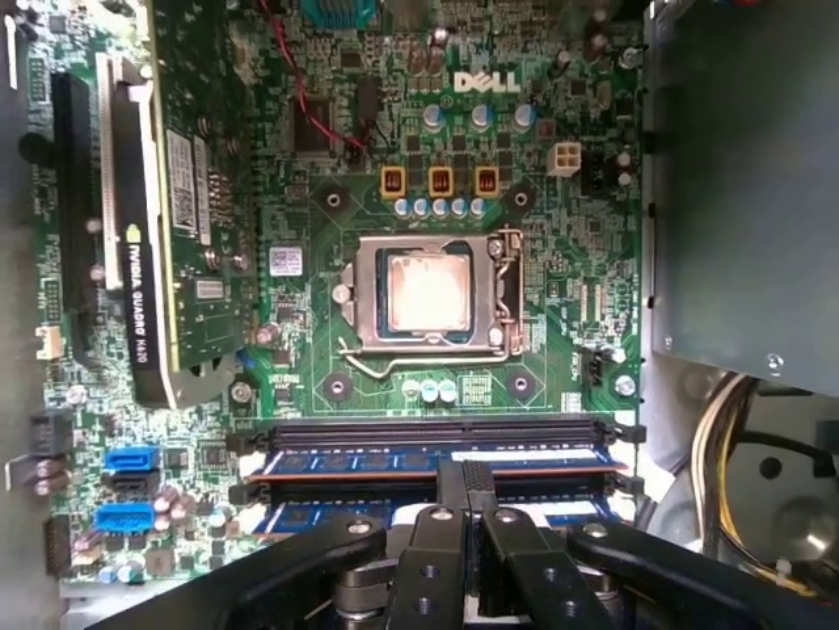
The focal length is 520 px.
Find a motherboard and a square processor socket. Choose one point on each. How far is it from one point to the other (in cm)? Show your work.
Motherboard: pixel (338, 213), depth ≈ 20.7 cm
Square processor socket: pixel (421, 274), depth ≈ 20.5 cm
Difference in the image plane ≈ 4.1 cm
Depth difference = 20.7 − 20.5 = 0.2 cm
Straight-line distance = √(difference in the image plane² + depth difference²) = √(4.1² + 0.2²) = 4.1 cm
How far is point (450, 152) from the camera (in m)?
0.207
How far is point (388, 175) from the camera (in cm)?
20.1
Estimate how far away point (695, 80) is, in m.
0.186
